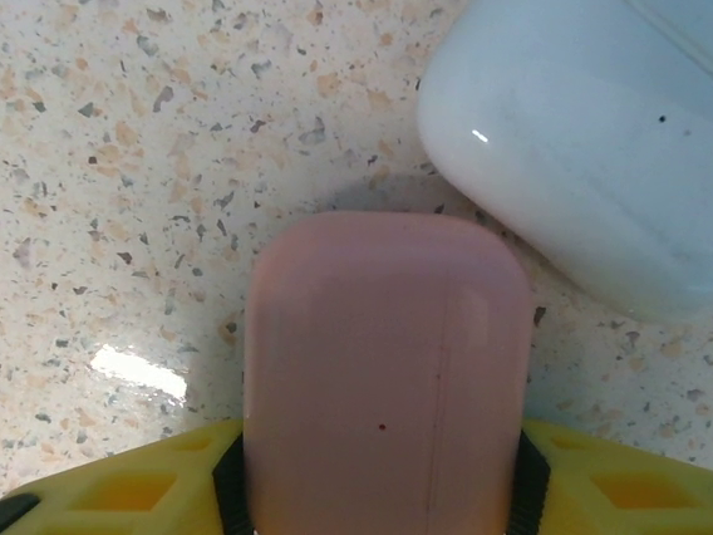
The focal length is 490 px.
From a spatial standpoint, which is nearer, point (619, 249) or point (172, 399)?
point (619, 249)

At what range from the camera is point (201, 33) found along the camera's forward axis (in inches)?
3.32

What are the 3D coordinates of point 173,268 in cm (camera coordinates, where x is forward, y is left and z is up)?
(9.1, 3.3, 0.0)

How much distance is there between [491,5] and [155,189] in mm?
63

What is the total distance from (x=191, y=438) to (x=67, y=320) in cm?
3.5

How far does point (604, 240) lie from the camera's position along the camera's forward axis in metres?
0.067

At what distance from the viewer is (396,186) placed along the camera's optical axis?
3.40 inches

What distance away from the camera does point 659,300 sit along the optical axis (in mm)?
70

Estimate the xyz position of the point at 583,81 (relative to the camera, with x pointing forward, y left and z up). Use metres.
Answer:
(0.063, -0.030, 0.025)

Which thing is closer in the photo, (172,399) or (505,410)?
(505,410)

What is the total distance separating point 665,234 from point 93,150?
0.094 meters

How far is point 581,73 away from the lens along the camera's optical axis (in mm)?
63

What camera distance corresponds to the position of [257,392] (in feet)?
0.243

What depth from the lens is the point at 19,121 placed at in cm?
8.8

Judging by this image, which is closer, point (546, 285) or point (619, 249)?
point (619, 249)

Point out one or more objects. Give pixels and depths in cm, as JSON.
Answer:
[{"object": "white charging case", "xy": [595, 143], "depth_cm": 6.4}, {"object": "salmon-pink charging case", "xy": [388, 369], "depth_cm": 7.2}]

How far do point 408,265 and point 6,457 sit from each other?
0.090 m

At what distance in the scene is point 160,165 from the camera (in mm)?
88
